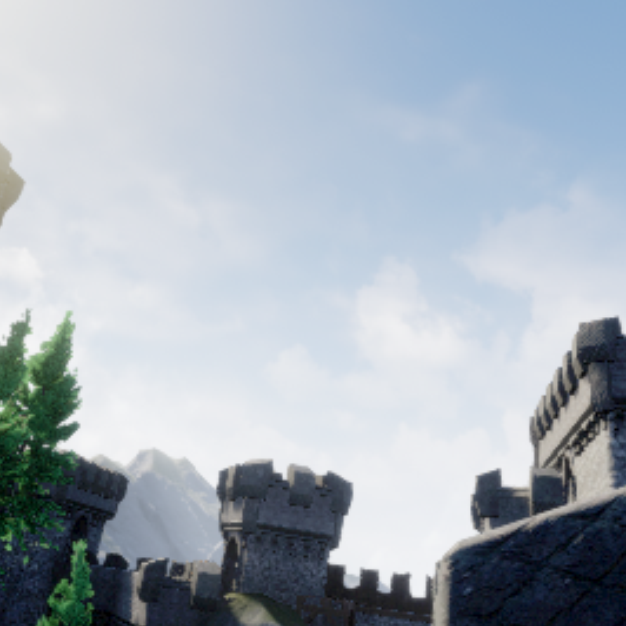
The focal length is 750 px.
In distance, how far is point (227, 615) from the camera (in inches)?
1695

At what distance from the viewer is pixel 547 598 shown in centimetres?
205

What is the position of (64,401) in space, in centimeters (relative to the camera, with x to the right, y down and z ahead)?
(-1124, 365, 3493)

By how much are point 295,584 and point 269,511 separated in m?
4.19

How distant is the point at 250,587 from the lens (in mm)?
44967

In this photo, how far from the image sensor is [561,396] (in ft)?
138

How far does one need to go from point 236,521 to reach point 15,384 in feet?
69.0

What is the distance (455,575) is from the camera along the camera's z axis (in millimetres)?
2098

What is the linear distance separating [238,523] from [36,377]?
16865 mm

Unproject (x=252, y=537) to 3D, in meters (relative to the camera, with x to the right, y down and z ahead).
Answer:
(-3.49, 12.24, 45.66)

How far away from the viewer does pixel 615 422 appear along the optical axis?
1339 inches

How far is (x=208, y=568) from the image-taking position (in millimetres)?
44069

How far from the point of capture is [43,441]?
34319mm

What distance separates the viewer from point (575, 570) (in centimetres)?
206

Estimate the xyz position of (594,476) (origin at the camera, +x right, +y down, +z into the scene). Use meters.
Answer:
(12.88, 7.09, 36.69)
